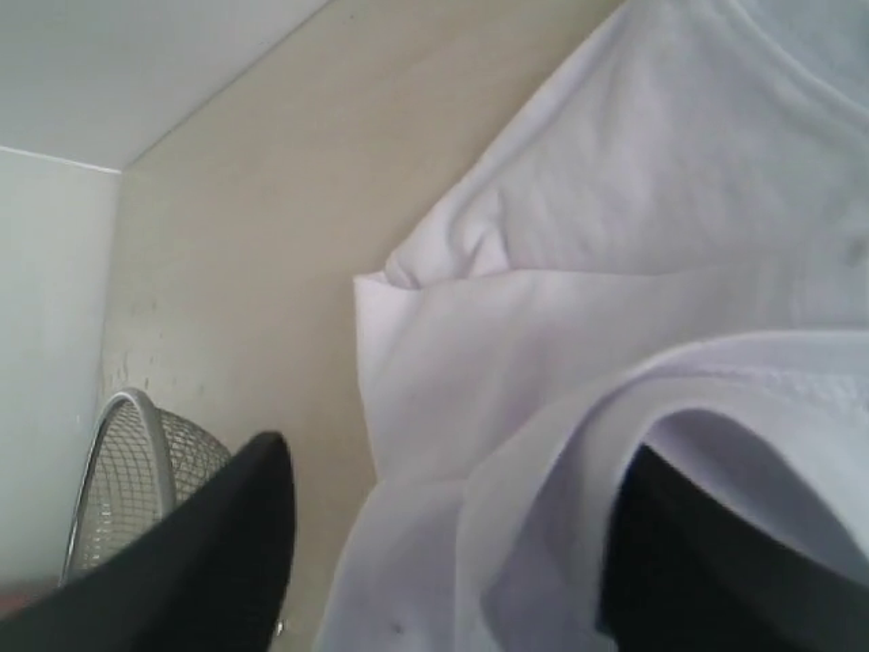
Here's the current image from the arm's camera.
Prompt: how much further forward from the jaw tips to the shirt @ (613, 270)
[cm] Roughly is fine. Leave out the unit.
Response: 7

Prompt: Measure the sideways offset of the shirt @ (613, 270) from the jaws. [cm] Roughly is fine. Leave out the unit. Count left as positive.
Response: -5

